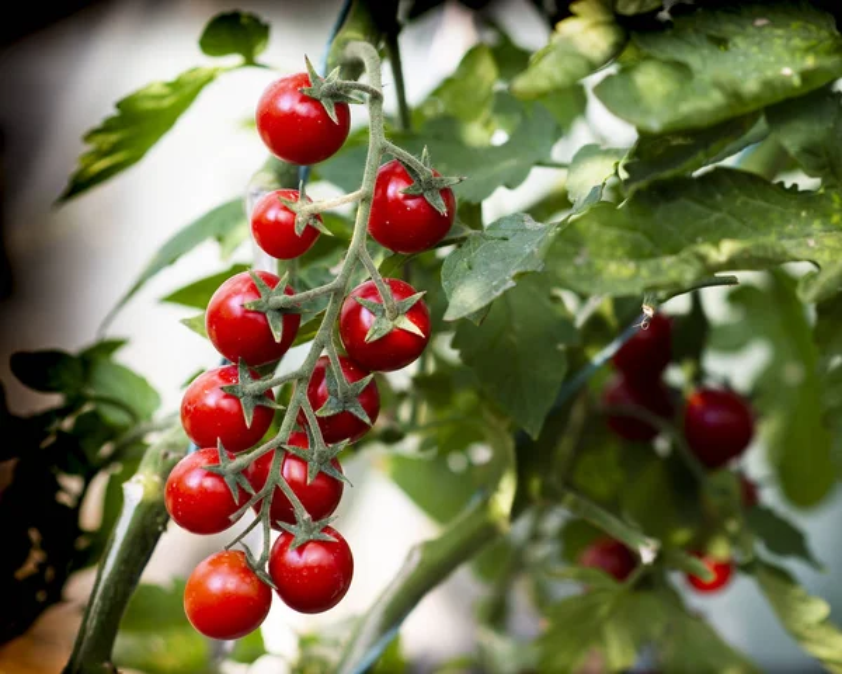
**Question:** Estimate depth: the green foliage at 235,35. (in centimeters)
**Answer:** 44.0 cm

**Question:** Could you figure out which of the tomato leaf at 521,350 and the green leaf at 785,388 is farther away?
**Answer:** the green leaf

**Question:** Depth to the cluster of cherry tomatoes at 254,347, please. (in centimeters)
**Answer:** 33.8 cm

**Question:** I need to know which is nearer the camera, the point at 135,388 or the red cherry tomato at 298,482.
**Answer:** the red cherry tomato at 298,482

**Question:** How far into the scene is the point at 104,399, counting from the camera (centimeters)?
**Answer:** 47.7 cm

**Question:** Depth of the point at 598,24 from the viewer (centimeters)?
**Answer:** 34.7 cm

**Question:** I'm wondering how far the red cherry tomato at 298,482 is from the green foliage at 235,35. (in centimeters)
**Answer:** 17.6 cm

